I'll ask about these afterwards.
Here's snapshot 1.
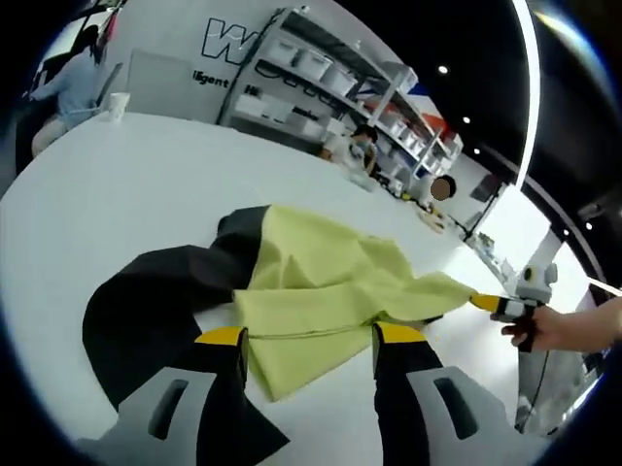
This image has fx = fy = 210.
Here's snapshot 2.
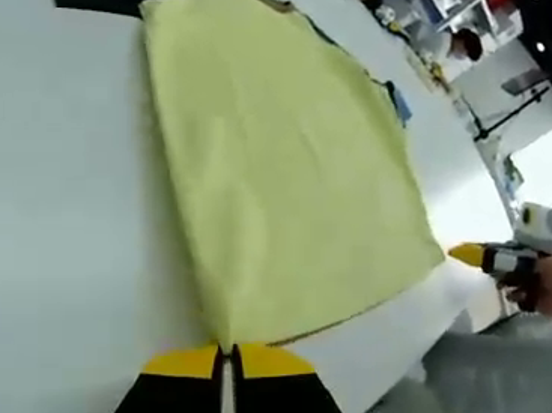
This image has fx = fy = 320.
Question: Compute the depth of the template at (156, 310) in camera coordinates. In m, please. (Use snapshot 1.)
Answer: about 0.11 m

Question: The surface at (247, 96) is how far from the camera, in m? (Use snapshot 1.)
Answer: about 1.41 m

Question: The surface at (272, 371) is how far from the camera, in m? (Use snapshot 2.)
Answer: about 0.09 m

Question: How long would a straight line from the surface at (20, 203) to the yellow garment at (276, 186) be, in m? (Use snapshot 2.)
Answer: about 0.15 m

